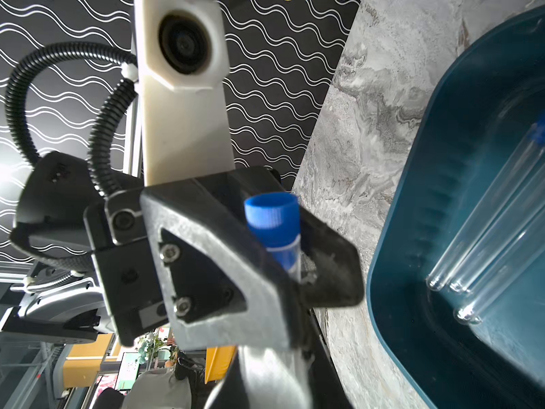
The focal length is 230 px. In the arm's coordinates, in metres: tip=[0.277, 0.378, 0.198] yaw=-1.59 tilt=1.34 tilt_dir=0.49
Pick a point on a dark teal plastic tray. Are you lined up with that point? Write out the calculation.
Dark teal plastic tray: pixel (540, 357)
Where the gripper would land if lowered straight down: (524, 341)
Error right in the picture ≈ 0.005 m
Error up in the picture ≈ -0.009 m
Picture right, in the arm's axes = (cos(yaw), sin(yaw)) = (cos(-1.59), sin(-1.59)) = (-0.019, -1.000)
Picture up, in the arm's axes = (-sin(yaw), cos(yaw)) = (1.000, -0.019)
Move = error right × picture right + error up × picture up = 0.005 × (-0.019, -1.000) + (-0.009) × (1.000, -0.019) = (-0.009, -0.005) m
Goal = tip + move = (0.277, 0.378) + (-0.009, -0.005) = (0.268, 0.373) m
Distance to move = √((-0.009)² + (-0.005)²) = 0.010 m
Lined up (within 0.02 m)? 0.010 < 0.02, so yes
